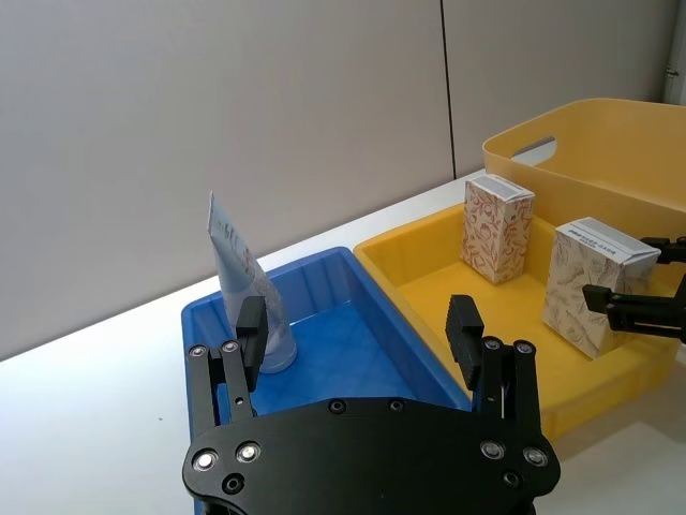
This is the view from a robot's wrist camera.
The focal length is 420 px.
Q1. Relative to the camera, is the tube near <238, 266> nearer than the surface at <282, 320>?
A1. yes

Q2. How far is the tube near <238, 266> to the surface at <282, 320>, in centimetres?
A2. 8.0 cm

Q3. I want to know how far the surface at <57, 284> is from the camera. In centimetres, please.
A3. 51.7 cm

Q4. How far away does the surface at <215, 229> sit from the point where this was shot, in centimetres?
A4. 32.6 cm

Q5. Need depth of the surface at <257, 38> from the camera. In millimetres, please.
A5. 475 mm

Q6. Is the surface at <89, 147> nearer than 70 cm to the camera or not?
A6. yes

